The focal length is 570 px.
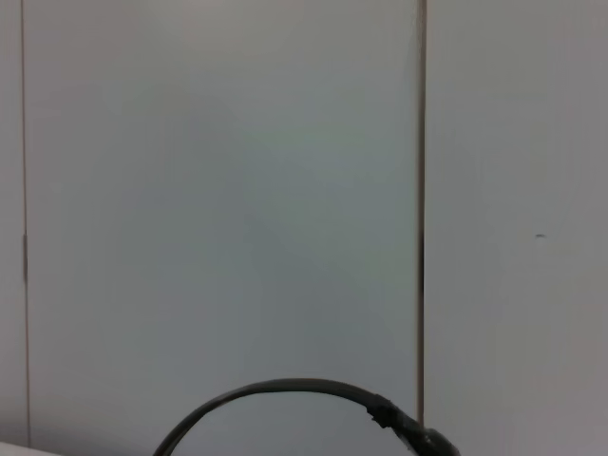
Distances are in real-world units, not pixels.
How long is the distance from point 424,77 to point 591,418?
0.807 feet

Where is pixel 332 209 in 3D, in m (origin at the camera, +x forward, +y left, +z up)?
(0.429, -0.016, 0.015)

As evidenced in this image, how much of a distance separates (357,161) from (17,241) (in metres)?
0.359

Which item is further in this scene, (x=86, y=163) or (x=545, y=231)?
(x=86, y=163)

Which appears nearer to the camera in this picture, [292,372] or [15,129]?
[292,372]

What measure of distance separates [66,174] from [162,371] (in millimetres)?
205

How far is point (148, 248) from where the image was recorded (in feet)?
1.655

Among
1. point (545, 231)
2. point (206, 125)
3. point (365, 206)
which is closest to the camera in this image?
point (545, 231)

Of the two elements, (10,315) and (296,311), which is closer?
(296,311)

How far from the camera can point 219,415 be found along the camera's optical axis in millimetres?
481

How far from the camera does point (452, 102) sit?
1.274 ft

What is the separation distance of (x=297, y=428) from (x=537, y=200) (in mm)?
247

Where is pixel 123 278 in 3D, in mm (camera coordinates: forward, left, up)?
(518, 167, -44)

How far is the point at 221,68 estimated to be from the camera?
46.4cm

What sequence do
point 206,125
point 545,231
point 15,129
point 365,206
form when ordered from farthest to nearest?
1. point 15,129
2. point 206,125
3. point 365,206
4. point 545,231

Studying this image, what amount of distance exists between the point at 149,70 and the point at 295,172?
0.541ft

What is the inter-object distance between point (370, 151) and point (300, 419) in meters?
0.214

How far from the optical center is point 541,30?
1.192ft

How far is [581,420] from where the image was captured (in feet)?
1.204

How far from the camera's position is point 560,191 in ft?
1.197

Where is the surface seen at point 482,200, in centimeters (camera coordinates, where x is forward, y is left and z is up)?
(38.4, -11.4, 1.9)

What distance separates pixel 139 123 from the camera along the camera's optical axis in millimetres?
502

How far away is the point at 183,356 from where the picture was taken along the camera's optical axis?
0.493m
